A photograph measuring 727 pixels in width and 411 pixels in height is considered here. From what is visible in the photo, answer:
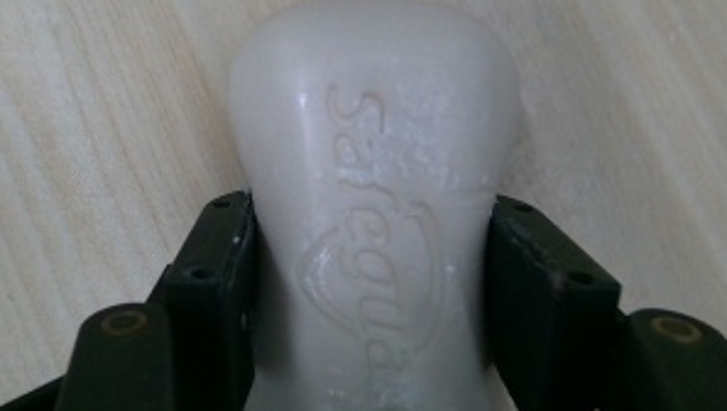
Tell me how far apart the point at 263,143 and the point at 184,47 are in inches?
1.95

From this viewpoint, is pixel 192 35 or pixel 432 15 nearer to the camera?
pixel 432 15

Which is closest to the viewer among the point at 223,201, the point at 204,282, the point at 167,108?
the point at 204,282

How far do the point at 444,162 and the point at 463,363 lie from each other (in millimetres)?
27

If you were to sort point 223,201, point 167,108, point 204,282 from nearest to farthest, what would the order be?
point 204,282 < point 223,201 < point 167,108

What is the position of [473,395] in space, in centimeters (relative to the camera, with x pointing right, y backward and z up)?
(1.5, -7.5, -2.6)

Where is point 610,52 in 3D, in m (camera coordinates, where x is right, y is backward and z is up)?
(0.054, -0.121, 0.034)

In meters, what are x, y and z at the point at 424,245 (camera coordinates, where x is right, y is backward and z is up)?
(0.008, -0.072, -0.005)

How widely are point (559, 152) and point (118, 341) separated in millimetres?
98

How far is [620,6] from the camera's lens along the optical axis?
121 mm

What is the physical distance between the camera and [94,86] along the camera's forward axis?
10.8 cm

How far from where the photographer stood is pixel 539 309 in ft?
0.23

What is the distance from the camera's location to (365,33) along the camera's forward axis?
0.07m

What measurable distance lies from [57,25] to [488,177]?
0.09 m

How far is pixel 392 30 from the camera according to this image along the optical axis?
0.07m

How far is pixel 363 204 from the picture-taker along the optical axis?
7.0cm

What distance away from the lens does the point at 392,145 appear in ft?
0.23

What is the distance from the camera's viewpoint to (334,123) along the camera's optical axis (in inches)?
2.77

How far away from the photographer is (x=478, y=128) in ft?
0.24

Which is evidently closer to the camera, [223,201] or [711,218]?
[223,201]

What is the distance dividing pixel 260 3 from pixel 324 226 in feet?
0.21

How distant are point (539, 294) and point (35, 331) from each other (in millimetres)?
100

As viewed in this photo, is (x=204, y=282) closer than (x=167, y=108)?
Yes
